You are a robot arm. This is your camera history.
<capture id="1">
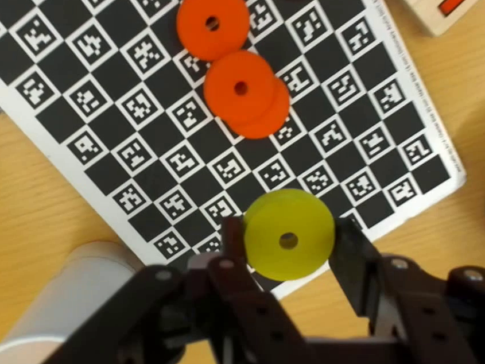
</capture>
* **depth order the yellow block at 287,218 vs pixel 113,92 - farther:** pixel 113,92
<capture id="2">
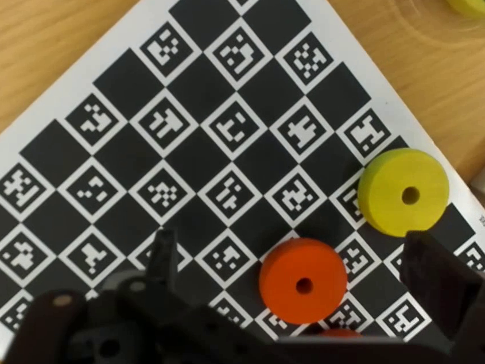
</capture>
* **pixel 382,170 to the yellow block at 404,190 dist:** 1.8 centimetres
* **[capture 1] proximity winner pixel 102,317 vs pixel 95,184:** pixel 102,317
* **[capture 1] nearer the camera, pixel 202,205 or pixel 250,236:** pixel 250,236
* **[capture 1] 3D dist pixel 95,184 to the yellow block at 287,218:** 13.3 centimetres
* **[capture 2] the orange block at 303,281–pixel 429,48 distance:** 11.2 centimetres
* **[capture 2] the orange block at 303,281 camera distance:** 18.4 centimetres
